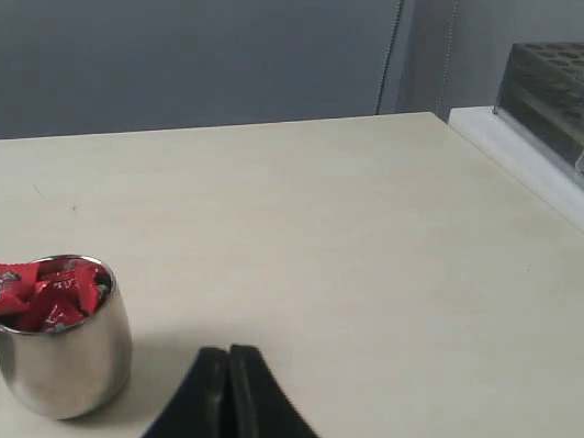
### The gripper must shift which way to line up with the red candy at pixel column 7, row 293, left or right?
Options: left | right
left

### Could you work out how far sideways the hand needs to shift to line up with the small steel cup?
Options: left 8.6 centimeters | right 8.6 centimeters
left 8.6 centimeters

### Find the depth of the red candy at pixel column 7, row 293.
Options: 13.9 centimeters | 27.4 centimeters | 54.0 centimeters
27.4 centimeters

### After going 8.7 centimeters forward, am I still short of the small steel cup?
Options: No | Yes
Yes

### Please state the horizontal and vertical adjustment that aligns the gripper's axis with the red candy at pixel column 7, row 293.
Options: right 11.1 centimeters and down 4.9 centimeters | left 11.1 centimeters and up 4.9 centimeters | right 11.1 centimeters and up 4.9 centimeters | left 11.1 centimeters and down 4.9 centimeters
left 11.1 centimeters and down 4.9 centimeters

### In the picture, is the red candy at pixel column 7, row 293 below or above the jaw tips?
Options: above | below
above

